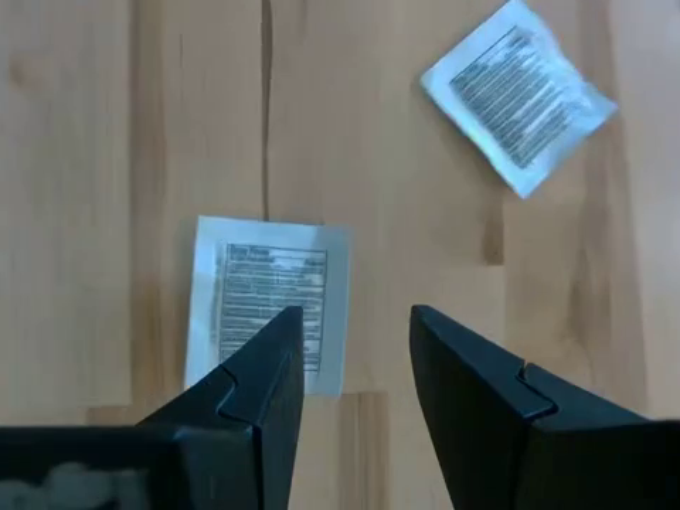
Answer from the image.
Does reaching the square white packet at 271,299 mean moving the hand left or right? left
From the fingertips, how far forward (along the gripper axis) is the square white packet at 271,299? about 44mm
